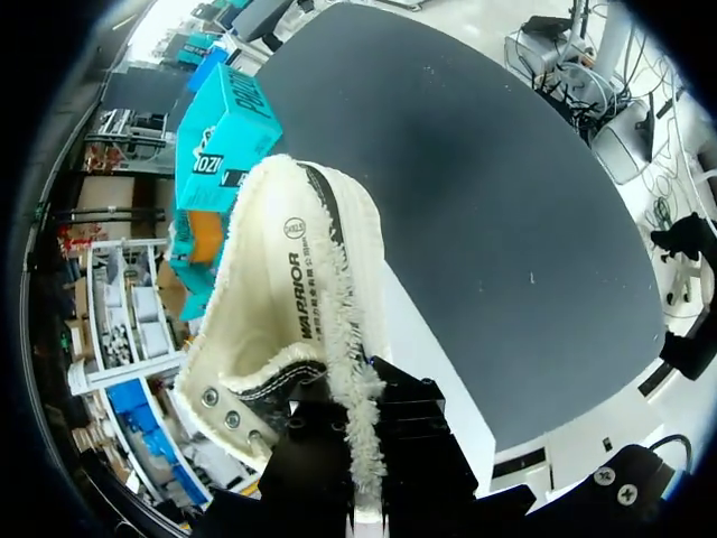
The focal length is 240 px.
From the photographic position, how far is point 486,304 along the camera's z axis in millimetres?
288

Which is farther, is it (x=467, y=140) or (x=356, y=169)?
(x=356, y=169)

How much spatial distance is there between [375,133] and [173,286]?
1767mm

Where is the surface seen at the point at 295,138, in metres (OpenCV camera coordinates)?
(-0.150, -0.294, 0.429)

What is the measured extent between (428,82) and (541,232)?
0.974 feet

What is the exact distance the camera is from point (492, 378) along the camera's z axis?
0.940ft

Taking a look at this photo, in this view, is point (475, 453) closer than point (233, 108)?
Yes

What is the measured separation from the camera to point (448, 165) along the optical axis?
29.6 centimetres

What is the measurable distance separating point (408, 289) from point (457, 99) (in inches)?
12.33

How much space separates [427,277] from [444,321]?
0.067 metres

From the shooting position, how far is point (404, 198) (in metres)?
0.332

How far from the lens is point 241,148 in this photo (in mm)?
409

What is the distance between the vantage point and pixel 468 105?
26.5cm

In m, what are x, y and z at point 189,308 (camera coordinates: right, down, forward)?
(-1.245, 0.232, 1.331)

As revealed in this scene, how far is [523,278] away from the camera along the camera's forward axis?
10.30 inches

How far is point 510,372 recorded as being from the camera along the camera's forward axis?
0.273 meters

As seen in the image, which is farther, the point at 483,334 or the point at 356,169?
the point at 356,169
